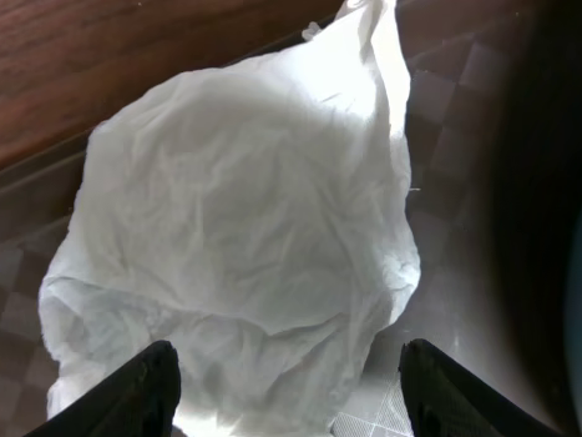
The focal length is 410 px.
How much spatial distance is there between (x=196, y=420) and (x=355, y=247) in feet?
0.211

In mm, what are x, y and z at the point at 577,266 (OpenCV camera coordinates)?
(68, 11, 96)

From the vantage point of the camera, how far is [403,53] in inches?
4.50

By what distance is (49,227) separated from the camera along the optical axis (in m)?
0.116

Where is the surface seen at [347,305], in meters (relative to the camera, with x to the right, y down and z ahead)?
(0.015, 0.023, 0.110)

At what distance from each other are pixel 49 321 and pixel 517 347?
132 mm

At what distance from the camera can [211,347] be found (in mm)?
109

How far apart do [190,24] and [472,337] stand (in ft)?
0.400

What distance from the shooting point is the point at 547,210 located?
11.5 centimetres

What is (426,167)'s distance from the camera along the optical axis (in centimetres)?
11.5

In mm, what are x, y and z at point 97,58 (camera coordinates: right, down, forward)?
(-56, -47, 117)

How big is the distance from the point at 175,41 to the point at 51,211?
0.061m

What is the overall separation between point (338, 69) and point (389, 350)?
7.9 cm

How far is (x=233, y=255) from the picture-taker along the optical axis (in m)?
0.109

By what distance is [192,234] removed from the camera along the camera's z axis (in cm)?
10.8

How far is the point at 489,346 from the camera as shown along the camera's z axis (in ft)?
0.383

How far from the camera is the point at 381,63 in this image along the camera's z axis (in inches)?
4.17
